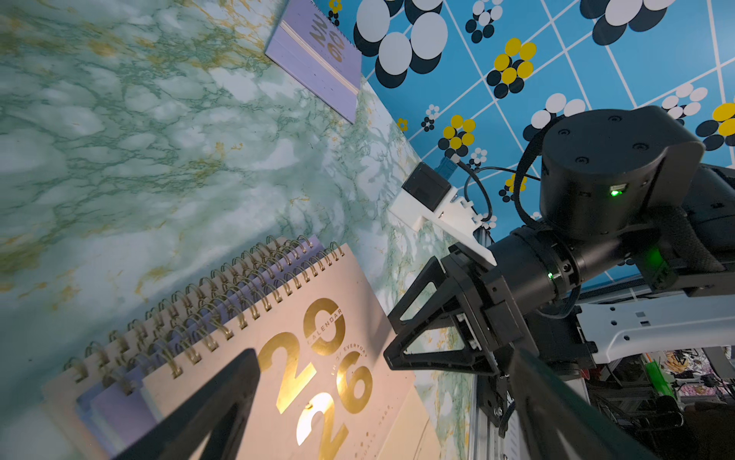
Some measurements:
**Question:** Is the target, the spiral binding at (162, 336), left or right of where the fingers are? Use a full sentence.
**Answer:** The side of the gripper that the spiral binding at (162, 336) is on is the left.

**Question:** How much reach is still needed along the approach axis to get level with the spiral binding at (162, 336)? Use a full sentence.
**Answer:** The approach depth from the fingertips to the spiral binding at (162, 336) is about 40 millimeters.

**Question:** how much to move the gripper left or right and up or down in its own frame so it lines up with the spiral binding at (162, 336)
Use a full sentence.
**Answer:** It's 125 millimeters left and 36 millimeters down in the gripper's frame.

